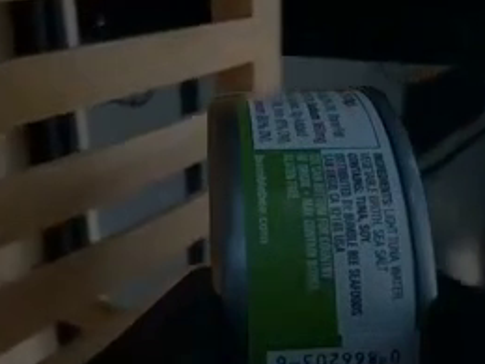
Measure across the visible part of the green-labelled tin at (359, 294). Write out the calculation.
Actual size ≈ 3.1 cm
Edge pixels: (228, 302), (433, 291)
Size in pixels = √((433 - 228)² + (302 - 291)²) = 205 px
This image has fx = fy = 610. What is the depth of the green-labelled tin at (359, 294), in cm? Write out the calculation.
Distance from the camera = focal length × actual size / size in pixels = 610 × 3.1 / 205 = 9.2 cm
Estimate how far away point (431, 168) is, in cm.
310.6
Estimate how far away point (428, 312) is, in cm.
9.0
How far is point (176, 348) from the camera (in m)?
0.072
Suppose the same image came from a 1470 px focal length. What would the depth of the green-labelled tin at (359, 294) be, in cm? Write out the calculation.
Distance from the camera = focal length × actual size / size in pixels = 1470 × 3.1 / 205 = 22.2 cm
